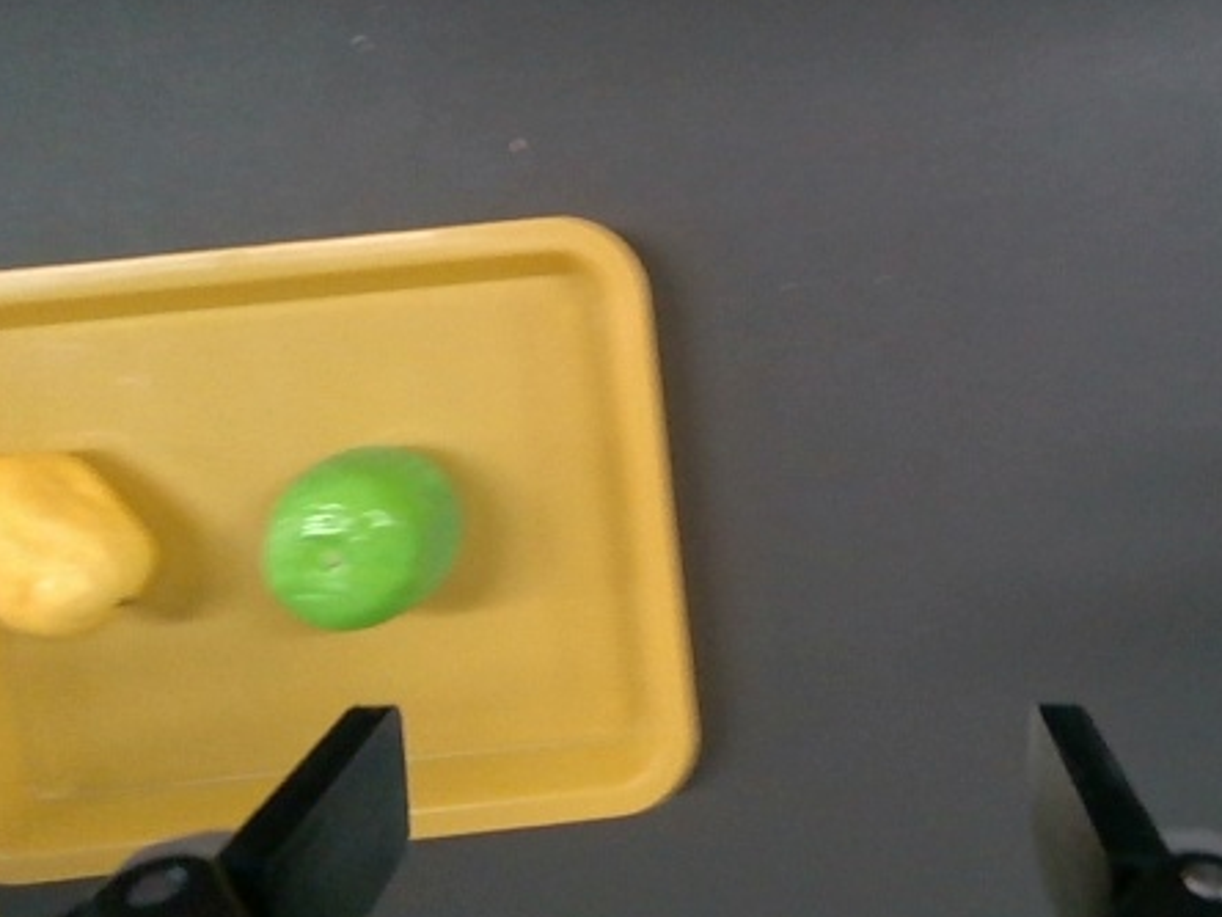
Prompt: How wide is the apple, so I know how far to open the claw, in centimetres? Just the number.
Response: 7.6

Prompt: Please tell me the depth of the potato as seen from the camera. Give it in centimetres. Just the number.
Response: 41.8

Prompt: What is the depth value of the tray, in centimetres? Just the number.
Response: 47.7

